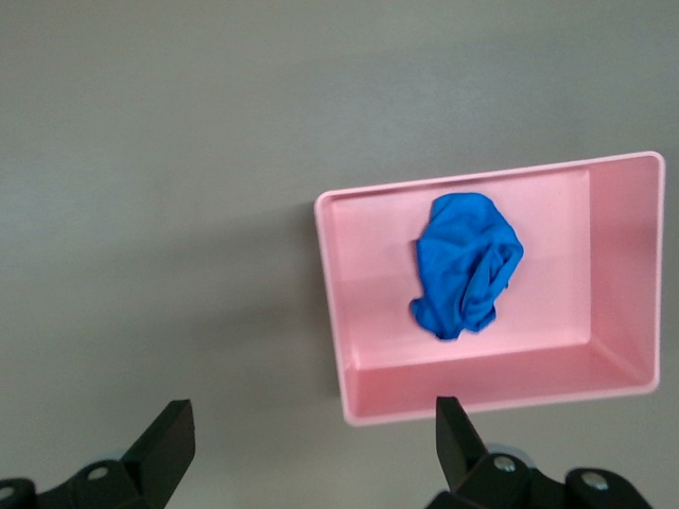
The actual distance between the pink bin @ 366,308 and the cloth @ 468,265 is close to 5 inches.
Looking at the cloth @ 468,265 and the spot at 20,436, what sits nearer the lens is the cloth @ 468,265.
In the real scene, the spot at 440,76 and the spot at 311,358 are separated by 14 inches, point to point.
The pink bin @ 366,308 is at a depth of 20 inches.
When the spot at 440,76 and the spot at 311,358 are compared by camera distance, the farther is the spot at 311,358.
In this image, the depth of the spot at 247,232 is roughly 19 inches.
